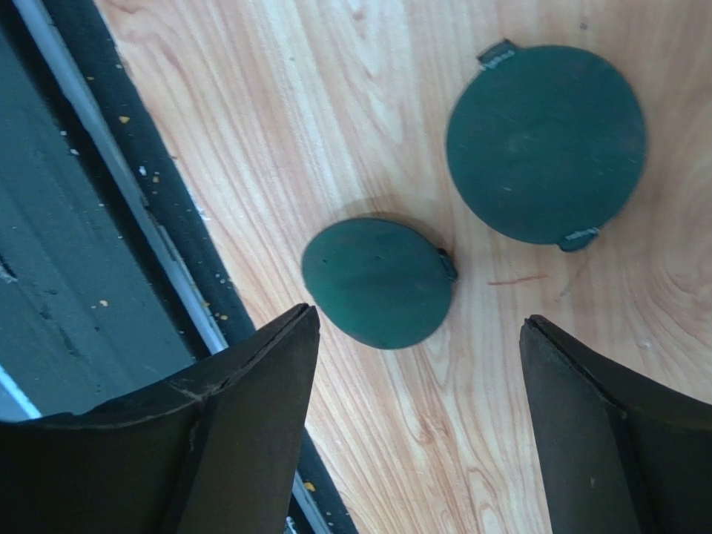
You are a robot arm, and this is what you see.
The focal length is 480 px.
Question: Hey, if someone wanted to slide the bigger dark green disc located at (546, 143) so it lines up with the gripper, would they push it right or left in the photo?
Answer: left

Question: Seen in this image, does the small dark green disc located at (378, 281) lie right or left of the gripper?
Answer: left

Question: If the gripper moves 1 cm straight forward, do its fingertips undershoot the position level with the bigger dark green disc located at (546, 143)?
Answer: yes

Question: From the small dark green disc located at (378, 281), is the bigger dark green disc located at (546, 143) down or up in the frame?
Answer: up

